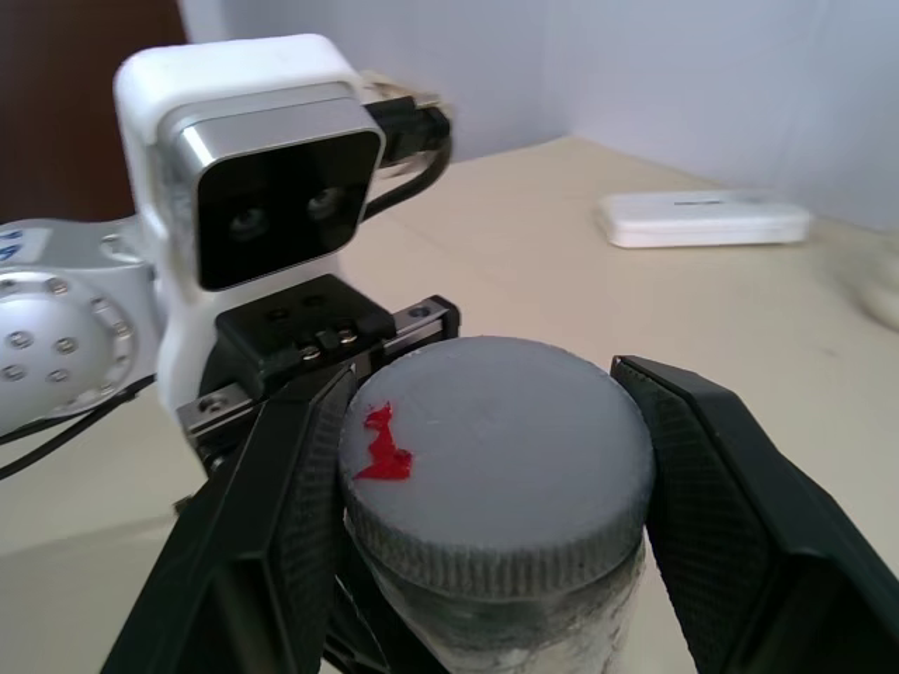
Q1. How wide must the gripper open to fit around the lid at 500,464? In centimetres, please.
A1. approximately 4.4 cm

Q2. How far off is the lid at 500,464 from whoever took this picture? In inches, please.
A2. approximately 3.2 in

